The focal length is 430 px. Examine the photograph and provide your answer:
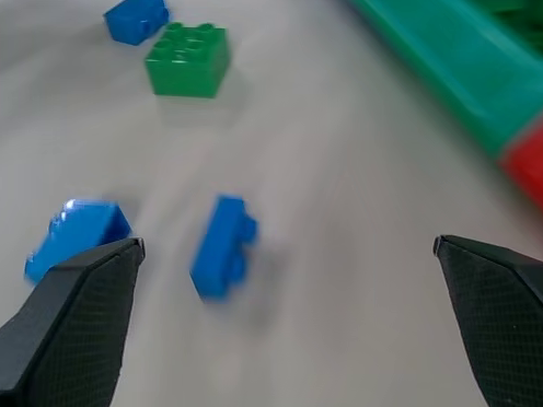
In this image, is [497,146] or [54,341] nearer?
[54,341]

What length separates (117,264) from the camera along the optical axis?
3.39 inches

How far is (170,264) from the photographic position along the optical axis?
0.152 m

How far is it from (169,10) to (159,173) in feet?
0.458

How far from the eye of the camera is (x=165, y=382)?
0.121 m

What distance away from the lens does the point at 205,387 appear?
0.121 metres

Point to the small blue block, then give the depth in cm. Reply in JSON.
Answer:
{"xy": [223, 245], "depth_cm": 14.2}

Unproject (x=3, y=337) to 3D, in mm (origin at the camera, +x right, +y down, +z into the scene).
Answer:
(-38, 19, 60)

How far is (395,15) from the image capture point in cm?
18.1

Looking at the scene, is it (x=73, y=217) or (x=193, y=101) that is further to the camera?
(x=193, y=101)

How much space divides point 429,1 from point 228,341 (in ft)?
0.478

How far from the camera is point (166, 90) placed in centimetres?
21.4

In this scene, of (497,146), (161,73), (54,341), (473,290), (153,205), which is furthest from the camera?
(161,73)

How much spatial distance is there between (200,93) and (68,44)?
0.327ft

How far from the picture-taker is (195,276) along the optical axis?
0.136 metres

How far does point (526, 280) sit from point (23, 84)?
24.5cm

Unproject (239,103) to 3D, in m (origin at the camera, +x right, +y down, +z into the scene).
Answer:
(-0.015, -0.048, 0.209)

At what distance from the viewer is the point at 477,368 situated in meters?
0.083
